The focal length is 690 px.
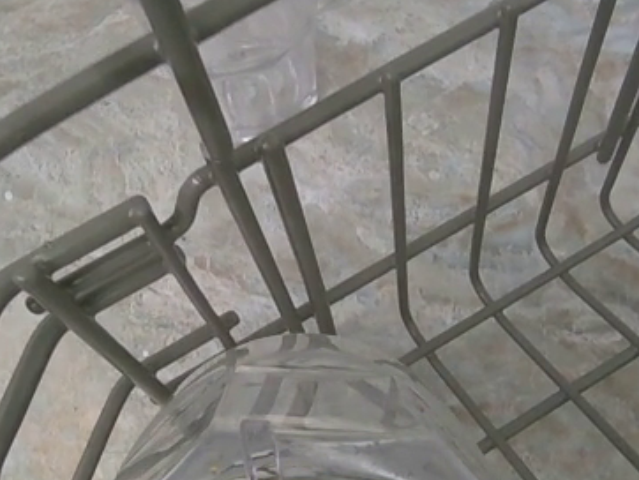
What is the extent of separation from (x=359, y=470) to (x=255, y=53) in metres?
0.32

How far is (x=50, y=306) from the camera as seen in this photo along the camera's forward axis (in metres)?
0.14

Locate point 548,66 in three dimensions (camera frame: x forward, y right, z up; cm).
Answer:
(35.0, 11.2, 8.5)

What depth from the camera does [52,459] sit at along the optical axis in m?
0.27

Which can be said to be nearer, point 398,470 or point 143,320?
point 398,470

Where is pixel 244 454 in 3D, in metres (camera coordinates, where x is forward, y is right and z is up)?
(0.083, -0.009, -0.027)

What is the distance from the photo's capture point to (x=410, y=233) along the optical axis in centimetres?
31.1

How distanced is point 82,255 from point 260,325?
0.526ft

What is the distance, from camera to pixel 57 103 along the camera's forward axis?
96 millimetres

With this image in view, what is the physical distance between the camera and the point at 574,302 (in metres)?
0.28

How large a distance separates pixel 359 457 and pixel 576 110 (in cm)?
15.0

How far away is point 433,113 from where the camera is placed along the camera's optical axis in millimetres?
344

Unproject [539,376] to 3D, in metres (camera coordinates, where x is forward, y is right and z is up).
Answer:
(0.270, 0.086, -0.054)

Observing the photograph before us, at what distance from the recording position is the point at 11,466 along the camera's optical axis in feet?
0.90

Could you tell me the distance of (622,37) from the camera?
35.3 cm

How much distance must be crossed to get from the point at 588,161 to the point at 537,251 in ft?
0.17

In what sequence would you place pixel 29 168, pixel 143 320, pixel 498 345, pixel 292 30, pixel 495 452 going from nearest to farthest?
1. pixel 495 452
2. pixel 498 345
3. pixel 143 320
4. pixel 29 168
5. pixel 292 30

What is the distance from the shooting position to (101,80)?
0.10 m

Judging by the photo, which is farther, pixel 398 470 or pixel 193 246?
pixel 193 246

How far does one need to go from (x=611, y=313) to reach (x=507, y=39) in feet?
0.54

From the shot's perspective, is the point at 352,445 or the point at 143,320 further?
the point at 143,320

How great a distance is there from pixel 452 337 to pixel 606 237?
7.3cm

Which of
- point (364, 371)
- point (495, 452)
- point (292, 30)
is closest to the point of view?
point (364, 371)
